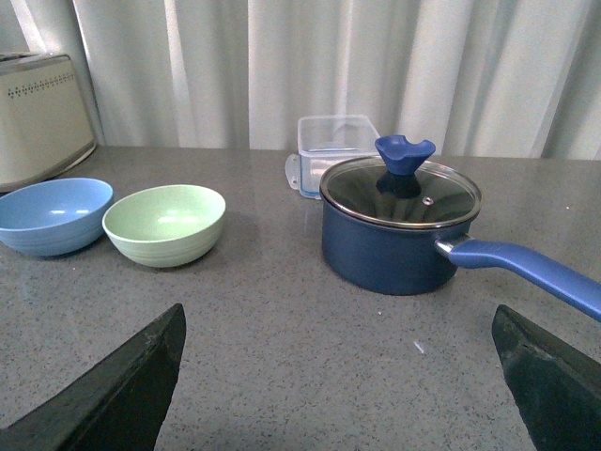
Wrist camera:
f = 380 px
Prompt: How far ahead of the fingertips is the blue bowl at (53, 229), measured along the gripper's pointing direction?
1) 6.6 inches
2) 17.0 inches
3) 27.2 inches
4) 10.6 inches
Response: 4)

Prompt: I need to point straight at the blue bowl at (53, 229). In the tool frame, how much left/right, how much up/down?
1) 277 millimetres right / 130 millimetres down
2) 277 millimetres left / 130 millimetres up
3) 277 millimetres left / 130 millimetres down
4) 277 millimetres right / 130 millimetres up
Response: 3)

